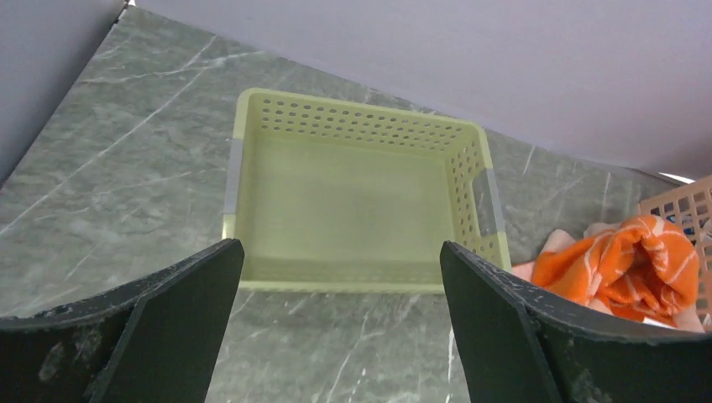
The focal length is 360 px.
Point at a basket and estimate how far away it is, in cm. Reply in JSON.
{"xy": [362, 185], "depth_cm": 47.1}
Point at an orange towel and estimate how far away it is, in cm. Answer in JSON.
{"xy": [631, 266], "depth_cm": 44.4}
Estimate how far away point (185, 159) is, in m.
0.421
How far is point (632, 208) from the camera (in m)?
0.587
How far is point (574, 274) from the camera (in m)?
0.422
